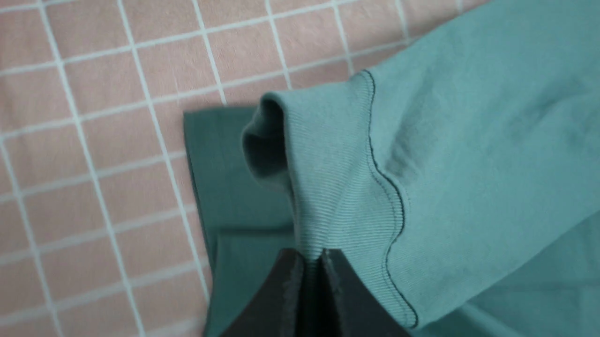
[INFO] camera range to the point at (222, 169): 282 millimetres
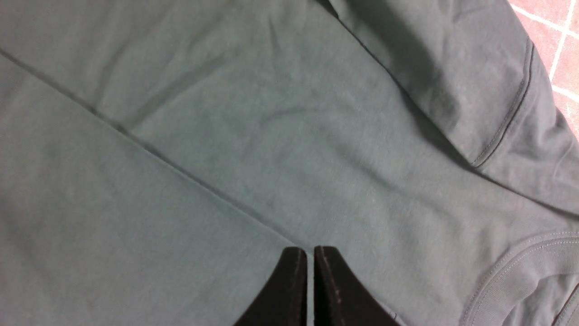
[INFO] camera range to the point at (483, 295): 271 millimetres
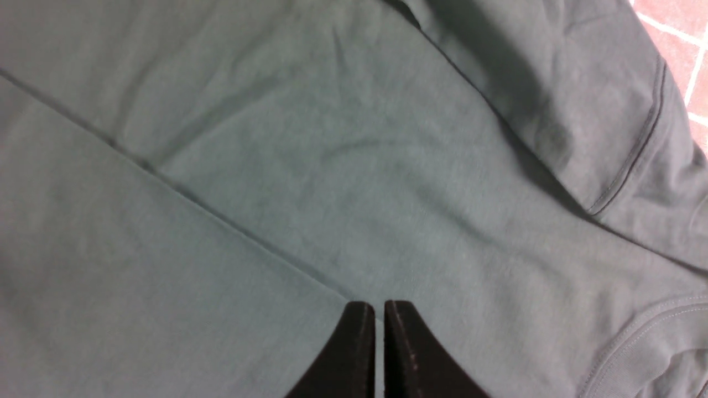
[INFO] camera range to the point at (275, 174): 233 millimetres
